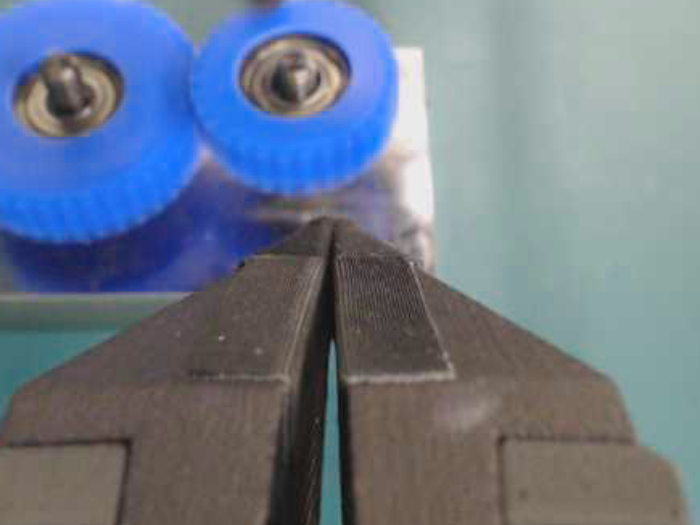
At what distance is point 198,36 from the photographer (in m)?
0.395

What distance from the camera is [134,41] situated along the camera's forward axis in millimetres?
313

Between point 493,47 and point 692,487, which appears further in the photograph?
point 493,47

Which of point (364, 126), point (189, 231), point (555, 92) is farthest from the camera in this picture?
point (555, 92)

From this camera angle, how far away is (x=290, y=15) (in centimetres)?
30.9

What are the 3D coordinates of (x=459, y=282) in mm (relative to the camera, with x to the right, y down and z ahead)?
(37, 7, 347)

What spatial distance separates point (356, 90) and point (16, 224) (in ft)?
0.346

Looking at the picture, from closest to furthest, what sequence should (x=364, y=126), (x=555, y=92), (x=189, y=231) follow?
(x=364, y=126) → (x=189, y=231) → (x=555, y=92)

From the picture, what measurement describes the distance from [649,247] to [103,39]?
0.195 meters

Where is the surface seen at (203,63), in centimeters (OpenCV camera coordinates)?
(-4.3, -5.9, 30.1)

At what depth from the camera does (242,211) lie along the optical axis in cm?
33.7

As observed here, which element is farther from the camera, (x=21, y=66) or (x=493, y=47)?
(x=493, y=47)

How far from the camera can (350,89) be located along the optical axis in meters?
0.297

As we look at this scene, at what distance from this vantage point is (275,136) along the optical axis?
28.7 centimetres

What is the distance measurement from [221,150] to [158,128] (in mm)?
21

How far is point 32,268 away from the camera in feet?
1.073

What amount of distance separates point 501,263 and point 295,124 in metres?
0.099

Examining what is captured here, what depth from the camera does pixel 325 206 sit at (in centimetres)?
33.7

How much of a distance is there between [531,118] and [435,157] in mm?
41

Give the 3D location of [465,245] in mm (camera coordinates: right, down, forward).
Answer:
(40, -6, 355)

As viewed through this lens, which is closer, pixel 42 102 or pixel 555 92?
pixel 42 102

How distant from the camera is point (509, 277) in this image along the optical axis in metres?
0.349

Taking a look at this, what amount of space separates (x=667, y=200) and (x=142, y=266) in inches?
7.25
